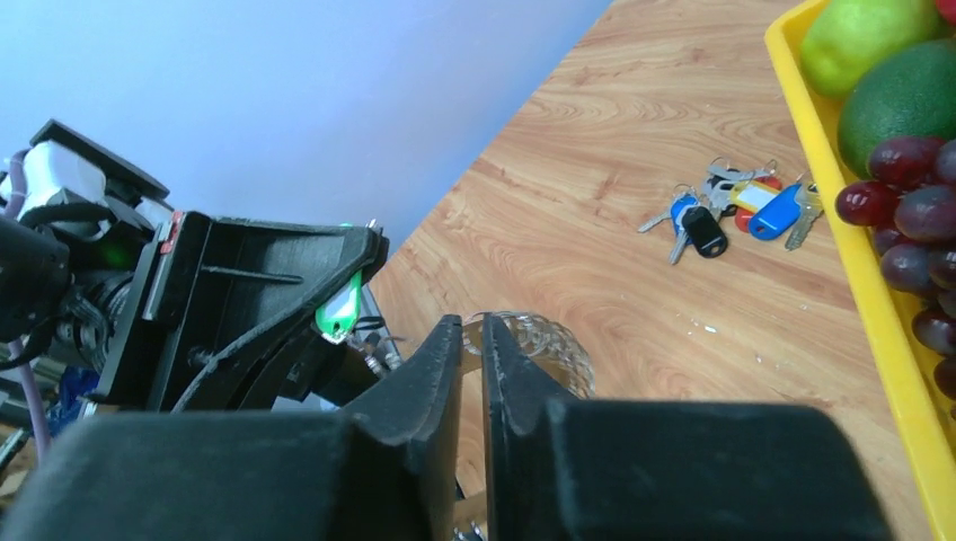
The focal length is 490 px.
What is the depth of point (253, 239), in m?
0.221
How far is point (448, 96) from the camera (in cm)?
76.4
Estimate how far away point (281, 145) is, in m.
0.708
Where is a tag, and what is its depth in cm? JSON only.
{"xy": [778, 214], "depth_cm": 32.2}
